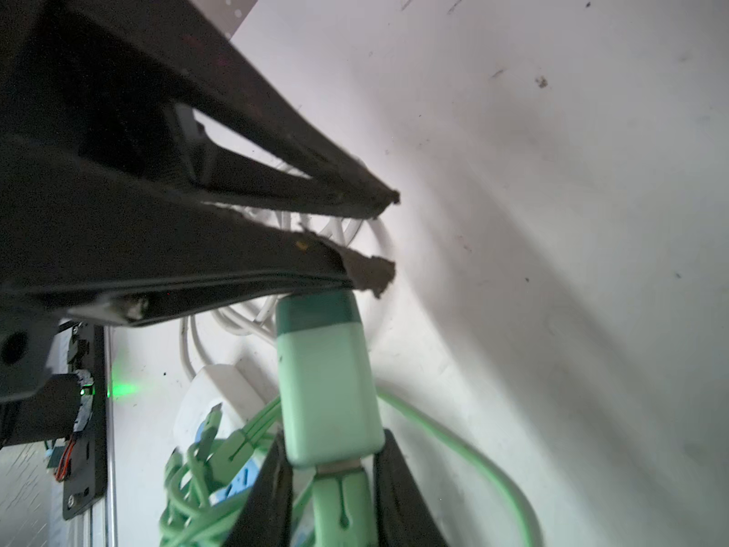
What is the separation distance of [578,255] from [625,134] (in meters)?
0.054

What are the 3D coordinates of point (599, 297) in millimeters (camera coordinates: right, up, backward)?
(96, -9, -138)

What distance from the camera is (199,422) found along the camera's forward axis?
0.193 meters

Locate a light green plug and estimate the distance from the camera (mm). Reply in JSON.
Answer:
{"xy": [327, 379], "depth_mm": 83}

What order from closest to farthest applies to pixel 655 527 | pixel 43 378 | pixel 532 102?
pixel 43 378 → pixel 655 527 → pixel 532 102

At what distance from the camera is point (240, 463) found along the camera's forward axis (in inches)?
5.61

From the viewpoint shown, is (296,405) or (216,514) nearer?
(296,405)

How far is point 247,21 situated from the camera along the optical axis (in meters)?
0.336

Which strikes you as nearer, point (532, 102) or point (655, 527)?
point (655, 527)

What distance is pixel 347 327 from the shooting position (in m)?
0.090

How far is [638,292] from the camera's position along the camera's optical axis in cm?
13.3

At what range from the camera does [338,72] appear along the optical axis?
24.3 cm

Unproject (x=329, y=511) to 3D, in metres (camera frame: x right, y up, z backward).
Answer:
(-0.009, -0.053, -0.073)

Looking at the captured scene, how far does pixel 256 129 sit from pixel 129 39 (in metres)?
0.026

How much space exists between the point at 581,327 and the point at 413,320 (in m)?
0.072

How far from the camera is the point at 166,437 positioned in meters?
0.250

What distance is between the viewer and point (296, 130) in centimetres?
7.3

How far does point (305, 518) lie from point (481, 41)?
232 mm
